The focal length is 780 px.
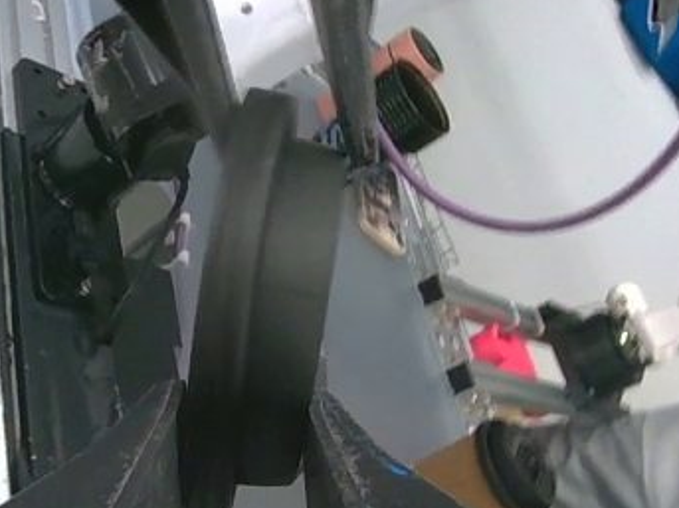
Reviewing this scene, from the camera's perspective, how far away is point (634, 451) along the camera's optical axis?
102.0 cm

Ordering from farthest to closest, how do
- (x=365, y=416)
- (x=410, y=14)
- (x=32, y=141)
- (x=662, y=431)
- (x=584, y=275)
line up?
(x=584, y=275) → (x=662, y=431) → (x=365, y=416) → (x=32, y=141) → (x=410, y=14)

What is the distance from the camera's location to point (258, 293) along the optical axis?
12.2cm

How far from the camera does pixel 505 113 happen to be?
258.6 centimetres

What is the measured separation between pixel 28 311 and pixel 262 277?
1.220ft

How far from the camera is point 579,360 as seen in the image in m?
1.052

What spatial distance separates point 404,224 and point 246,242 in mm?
832

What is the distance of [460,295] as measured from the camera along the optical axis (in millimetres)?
908

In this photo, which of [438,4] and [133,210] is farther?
[133,210]

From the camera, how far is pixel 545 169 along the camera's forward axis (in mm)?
2471

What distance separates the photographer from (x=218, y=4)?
0.440m

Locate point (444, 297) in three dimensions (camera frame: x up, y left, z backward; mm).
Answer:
(-49, -114, -881)

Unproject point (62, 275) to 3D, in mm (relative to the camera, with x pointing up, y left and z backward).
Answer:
(-13, 176, -477)

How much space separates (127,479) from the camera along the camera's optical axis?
90mm

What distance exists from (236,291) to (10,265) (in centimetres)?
38.4

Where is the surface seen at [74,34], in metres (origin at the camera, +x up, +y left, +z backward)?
(0.178, 0.215, -0.621)

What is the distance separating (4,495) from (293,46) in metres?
0.293

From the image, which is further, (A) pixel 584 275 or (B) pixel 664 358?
(A) pixel 584 275

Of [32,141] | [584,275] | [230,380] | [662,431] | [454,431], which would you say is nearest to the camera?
[230,380]

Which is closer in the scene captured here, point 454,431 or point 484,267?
point 454,431

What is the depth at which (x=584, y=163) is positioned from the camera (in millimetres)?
2410

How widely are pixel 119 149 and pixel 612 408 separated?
840 mm

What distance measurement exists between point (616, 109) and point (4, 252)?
7.287 ft
